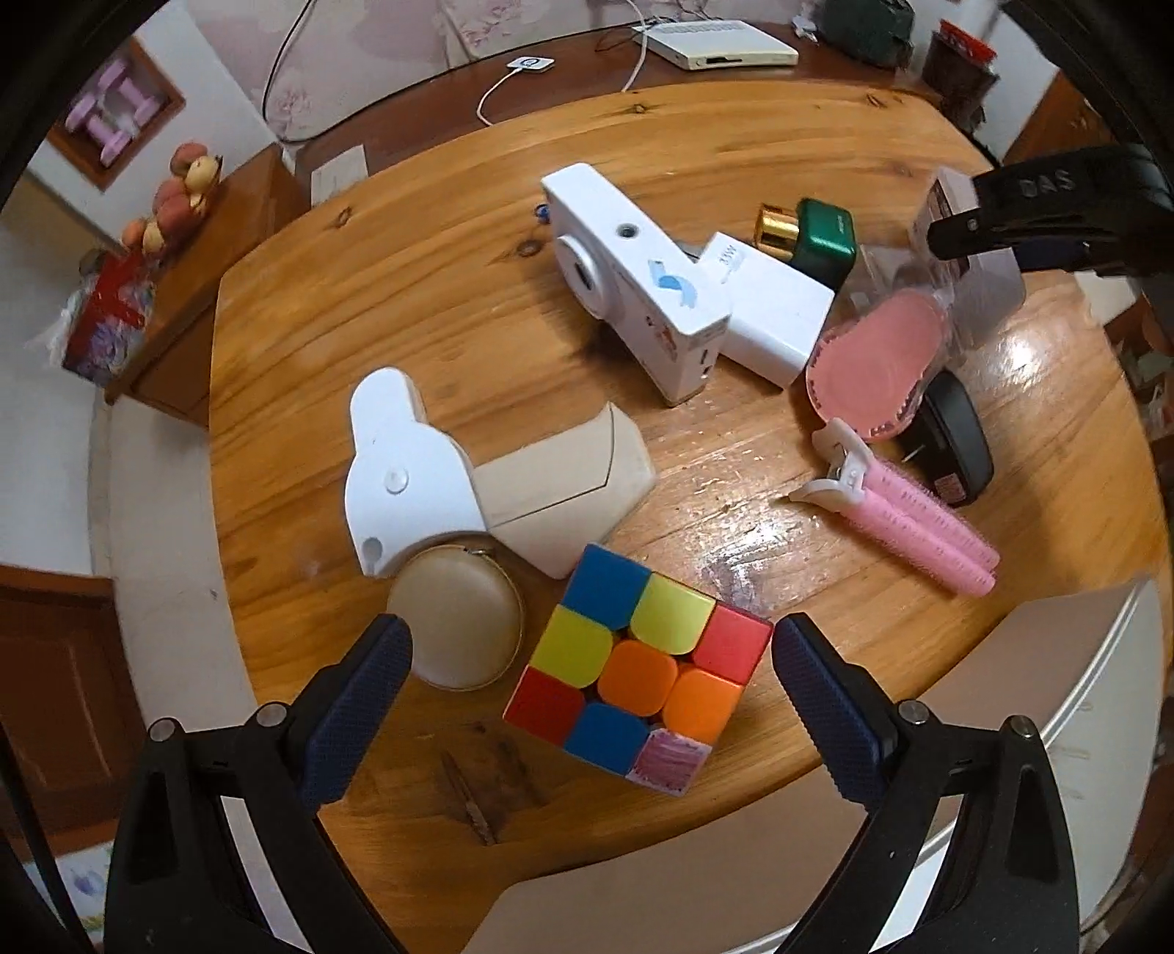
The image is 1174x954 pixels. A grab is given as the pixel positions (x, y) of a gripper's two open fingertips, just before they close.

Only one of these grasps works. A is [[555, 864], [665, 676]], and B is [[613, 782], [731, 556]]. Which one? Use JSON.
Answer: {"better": "B", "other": "finger_hits_object"}

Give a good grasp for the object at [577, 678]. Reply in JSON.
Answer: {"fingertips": [[580, 768], [673, 528]]}

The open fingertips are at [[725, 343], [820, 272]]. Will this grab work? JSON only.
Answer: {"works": false, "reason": "finger_hits_object"}

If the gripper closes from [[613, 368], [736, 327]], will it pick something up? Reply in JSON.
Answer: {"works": true}

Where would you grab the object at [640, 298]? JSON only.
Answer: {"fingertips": [[544, 338], [696, 247]]}

